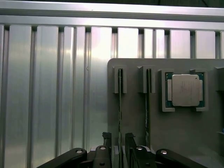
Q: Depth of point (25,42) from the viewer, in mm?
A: 197 millimetres.
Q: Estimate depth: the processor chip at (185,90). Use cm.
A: 18.4 centimetres.
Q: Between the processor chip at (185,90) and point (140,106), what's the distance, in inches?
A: 2.5 inches.
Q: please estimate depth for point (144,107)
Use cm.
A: 19.4 centimetres.
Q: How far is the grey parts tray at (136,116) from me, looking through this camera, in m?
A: 0.193 metres.
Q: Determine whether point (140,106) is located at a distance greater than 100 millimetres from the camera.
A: Yes.
